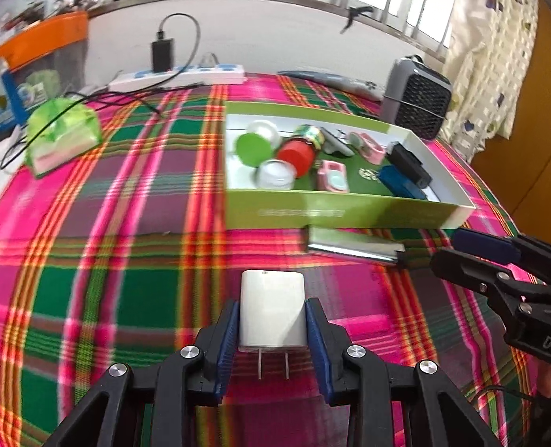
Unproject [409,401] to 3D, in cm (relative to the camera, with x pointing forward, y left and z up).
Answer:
(5.7, -4.7, -6.0)

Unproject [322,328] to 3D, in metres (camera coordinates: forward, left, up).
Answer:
(0.090, -0.019, -0.042)

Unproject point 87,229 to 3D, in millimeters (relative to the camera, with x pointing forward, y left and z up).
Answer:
(141, 138, -1)

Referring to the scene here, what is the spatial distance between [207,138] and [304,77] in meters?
0.359

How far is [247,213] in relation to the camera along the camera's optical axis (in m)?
0.149

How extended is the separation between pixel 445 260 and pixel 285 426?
0.411 ft

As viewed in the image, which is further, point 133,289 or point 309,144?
point 309,144

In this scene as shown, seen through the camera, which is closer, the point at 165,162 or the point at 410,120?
the point at 165,162

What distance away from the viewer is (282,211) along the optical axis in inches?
6.03

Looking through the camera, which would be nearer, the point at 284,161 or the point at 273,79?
the point at 284,161

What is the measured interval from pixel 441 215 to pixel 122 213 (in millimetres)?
265

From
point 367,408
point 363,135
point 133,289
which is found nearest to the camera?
point 367,408

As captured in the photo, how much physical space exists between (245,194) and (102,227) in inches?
4.32

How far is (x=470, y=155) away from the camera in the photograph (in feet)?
2.511

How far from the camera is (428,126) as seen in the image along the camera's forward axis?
0.309m

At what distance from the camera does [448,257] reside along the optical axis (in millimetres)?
115

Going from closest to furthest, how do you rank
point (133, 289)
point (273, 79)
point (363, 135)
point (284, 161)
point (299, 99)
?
point (133, 289) < point (284, 161) < point (363, 135) < point (299, 99) < point (273, 79)

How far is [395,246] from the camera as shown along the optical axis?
0.528 feet

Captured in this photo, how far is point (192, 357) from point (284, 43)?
2.239 feet

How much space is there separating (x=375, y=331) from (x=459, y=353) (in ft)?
0.259

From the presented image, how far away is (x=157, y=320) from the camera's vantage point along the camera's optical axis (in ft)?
0.367

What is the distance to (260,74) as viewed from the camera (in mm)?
459

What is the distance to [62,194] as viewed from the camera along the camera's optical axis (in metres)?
0.159
